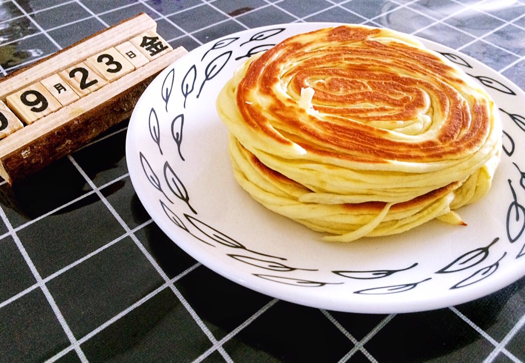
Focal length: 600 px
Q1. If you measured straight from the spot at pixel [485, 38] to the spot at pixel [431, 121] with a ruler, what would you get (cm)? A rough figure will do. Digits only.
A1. 22

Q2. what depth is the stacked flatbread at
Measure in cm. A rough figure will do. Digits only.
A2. 28

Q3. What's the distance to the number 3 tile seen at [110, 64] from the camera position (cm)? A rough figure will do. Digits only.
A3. 38

